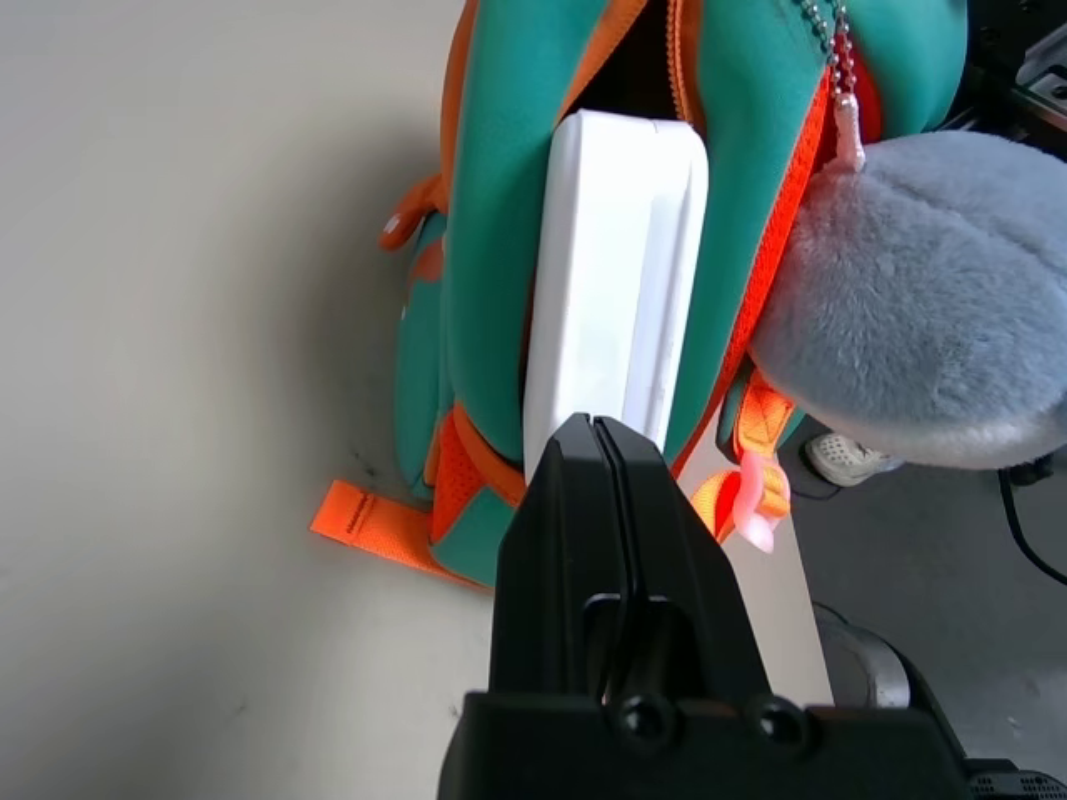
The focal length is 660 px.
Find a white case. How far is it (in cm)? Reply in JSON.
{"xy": [627, 175], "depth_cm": 11.4}
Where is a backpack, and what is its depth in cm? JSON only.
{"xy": [731, 67], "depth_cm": 12.3}
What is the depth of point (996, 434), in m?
0.12
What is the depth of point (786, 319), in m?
0.16
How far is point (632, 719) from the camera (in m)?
0.06
